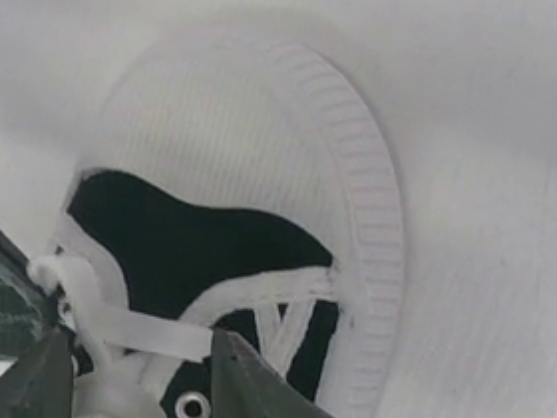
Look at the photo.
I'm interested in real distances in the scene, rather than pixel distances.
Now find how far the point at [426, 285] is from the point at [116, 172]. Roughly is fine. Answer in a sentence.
That's roughly 4 inches.
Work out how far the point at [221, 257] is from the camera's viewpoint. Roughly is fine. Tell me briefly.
8 inches or so.
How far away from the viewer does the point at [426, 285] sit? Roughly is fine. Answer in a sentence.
It's roughly 9 inches from the lens.
